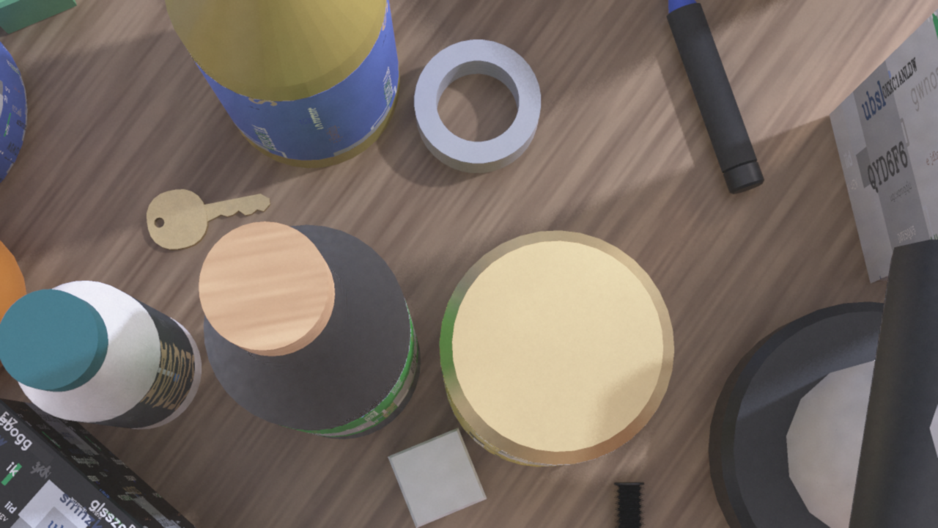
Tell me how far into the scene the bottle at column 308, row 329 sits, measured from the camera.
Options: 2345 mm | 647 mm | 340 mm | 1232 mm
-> 340 mm
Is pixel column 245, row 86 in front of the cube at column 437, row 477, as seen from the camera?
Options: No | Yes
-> Yes
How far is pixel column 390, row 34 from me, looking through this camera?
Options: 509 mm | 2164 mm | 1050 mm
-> 509 mm
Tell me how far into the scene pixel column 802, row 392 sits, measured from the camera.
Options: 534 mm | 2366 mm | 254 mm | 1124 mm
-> 534 mm
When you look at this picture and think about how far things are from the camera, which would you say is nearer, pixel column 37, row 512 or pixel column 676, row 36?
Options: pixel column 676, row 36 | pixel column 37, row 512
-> pixel column 37, row 512
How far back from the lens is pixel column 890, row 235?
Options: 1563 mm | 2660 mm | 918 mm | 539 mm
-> 539 mm
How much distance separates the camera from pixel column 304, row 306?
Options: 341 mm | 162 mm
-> 341 mm
